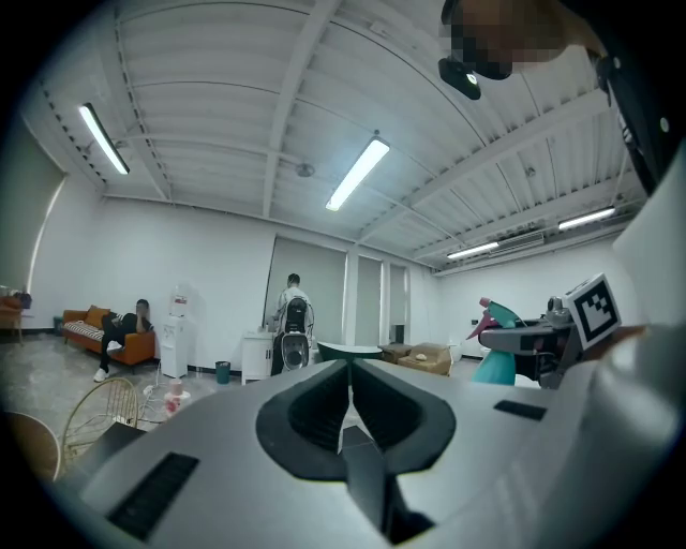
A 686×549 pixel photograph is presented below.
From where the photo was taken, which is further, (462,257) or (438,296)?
(438,296)

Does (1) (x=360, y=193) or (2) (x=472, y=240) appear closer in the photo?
(1) (x=360, y=193)

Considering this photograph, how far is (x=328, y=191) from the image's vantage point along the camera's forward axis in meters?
2.202

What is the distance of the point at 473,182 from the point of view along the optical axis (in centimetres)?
164.9

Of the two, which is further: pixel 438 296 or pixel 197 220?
pixel 438 296

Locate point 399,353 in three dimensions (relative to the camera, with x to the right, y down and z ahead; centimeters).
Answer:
(95.0, 138.0, 259.4)

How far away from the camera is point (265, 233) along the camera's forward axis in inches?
108.04

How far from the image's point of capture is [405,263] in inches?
166.17

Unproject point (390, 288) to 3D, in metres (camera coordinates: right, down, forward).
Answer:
(1.124, 0.352, 3.884)

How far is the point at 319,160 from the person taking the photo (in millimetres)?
1671

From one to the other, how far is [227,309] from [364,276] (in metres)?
2.758

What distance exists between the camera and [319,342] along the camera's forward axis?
8.088 feet

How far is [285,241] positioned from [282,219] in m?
0.461

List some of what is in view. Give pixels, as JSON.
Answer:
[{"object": "bottle", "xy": [495, 360]}]

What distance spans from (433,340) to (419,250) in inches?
105.53

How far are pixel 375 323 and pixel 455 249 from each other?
2.694 m

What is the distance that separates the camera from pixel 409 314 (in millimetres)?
3918

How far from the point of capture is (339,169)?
5.931ft
